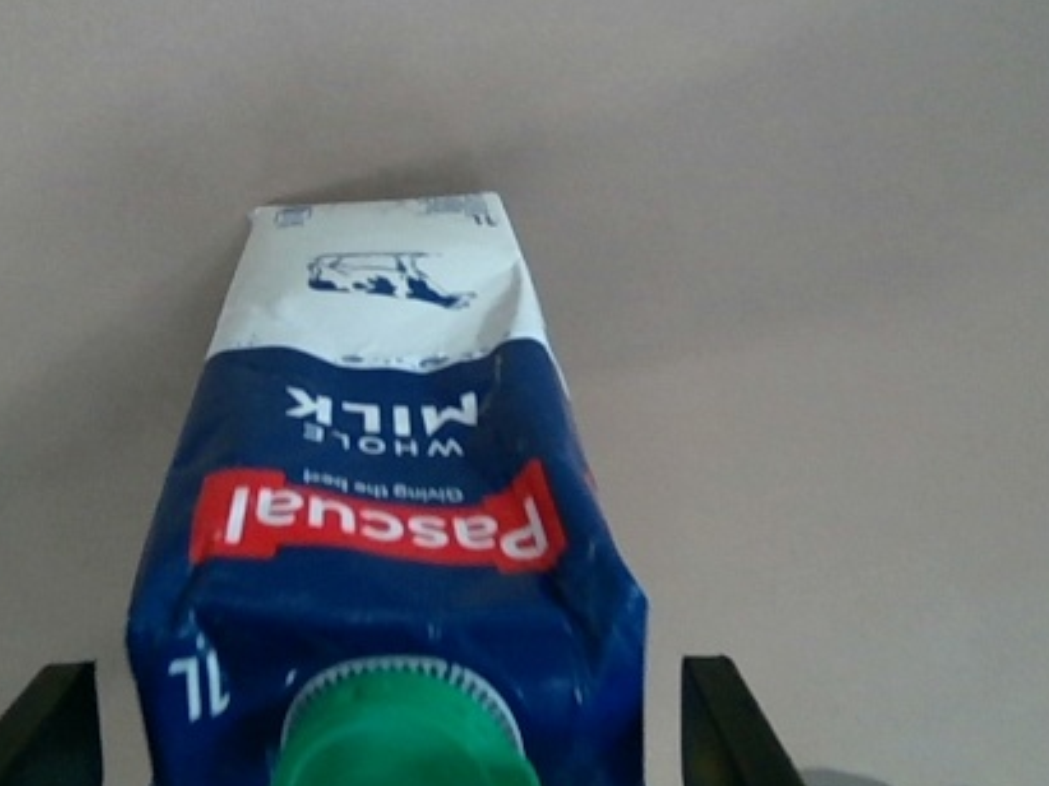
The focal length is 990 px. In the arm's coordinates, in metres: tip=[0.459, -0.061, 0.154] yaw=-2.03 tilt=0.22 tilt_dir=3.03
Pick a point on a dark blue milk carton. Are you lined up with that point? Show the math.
Dark blue milk carton: pixel (389, 623)
Spot straight below the gripper: (389, 674)
Error right in the picture ≈ 0.000 m
Error up in the picture ≈ 0.027 m
Picture right, in the arm's axes = (cos(yaw), sin(yaw)) = (cos(-2.03), sin(-2.03)) = (-0.443, -0.896)
Picture up, in the arm's axes = (-sin(yaw), cos(yaw)) = (0.896, -0.443)
Move = error right × picture right + error up × picture up = 0.000 × (-0.443, -0.896) + 0.027 × (0.896, -0.443) = (0.024, -0.012) m
Target = tip + move = (0.459, -0.061) + (0.024, -0.012) = (0.483, -0.073) m
Length of the move = √(0.024² + (-0.012)²) = 0.027 m
Lined up (within 0.02 m)? 0.027 ≥ 0.02, so no
